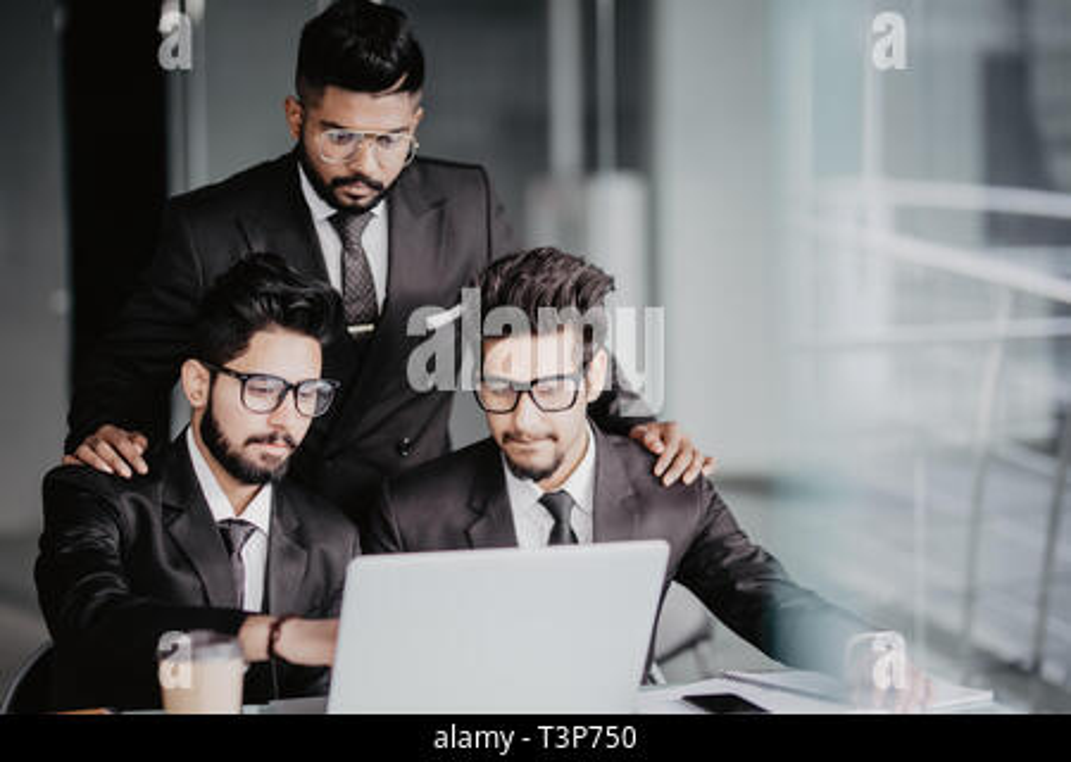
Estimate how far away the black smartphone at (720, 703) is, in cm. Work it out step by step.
Edge pixels: (681, 697), (769, 712)
Physical size across the view ≈ 12.5 cm
Size in pixels = sqrt((769 - 681)^2 + (712 - 697)^2) = 89 px
Focal length ≈ 1350 px
Depth = focal length * physical size / size in pixels = 1350 * 12.5 / 89 = 189.6 cm
